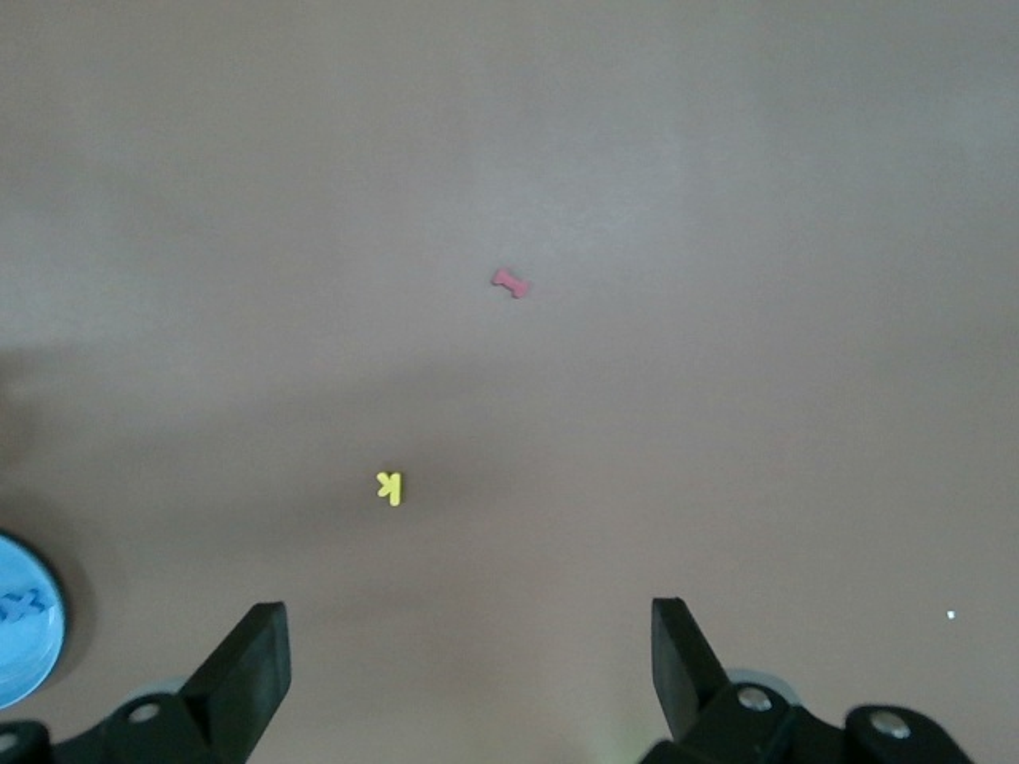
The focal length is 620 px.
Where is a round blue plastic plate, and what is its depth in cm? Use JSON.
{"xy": [34, 619], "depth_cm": 61.3}
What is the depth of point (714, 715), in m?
0.103
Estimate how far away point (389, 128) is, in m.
0.574
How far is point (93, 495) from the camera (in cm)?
61.2
